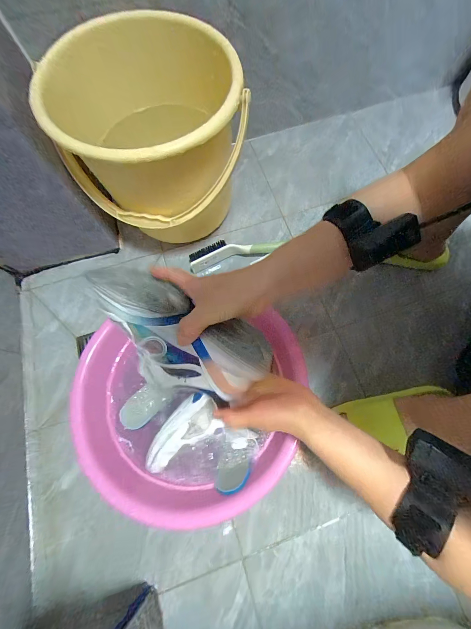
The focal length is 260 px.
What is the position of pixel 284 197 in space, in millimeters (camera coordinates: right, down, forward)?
(130, -304, 656)

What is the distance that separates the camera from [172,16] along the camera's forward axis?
39.5 centimetres

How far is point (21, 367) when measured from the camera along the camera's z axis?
20.53 inches

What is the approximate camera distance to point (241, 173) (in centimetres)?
67.1

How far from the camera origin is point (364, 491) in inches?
9.56

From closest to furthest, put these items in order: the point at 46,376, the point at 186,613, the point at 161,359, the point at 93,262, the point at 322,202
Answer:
the point at 161,359
the point at 186,613
the point at 46,376
the point at 93,262
the point at 322,202

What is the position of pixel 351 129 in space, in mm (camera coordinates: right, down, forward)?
(342, -543, 729)

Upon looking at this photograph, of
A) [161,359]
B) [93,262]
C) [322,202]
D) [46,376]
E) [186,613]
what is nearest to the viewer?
[161,359]

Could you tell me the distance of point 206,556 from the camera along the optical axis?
42.9cm

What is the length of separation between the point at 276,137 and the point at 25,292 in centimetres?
72.9

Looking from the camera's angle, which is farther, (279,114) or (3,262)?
(279,114)

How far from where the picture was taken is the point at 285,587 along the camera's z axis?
0.411 meters

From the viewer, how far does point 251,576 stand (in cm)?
41.6

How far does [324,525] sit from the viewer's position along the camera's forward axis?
1.407 ft

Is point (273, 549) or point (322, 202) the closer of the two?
point (273, 549)

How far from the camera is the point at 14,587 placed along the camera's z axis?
39.0 centimetres

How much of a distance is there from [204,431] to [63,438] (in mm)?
289

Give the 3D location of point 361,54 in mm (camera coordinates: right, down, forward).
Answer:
(304, -626, 595)

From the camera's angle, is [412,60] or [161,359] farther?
[412,60]

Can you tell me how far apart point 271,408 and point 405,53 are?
0.952 m

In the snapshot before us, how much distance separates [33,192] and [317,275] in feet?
1.525

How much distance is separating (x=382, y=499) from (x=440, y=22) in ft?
3.440

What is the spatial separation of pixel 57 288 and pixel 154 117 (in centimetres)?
42.1
